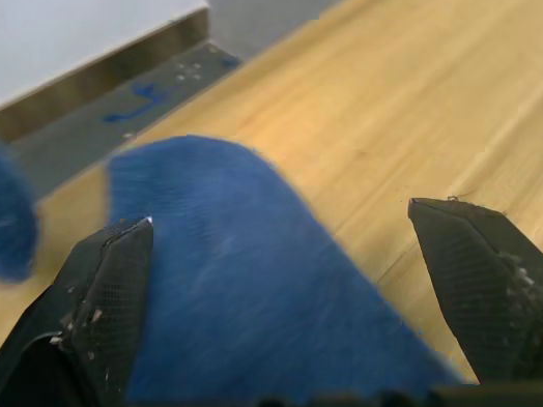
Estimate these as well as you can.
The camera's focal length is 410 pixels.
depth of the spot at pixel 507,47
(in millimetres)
About 213 millimetres.
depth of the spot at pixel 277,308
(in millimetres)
About 115 millimetres.
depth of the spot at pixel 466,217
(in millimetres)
About 83 millimetres.
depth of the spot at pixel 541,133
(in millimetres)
About 186 millimetres.
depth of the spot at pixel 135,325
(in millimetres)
About 86 millimetres.
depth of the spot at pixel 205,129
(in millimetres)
About 170 millimetres.
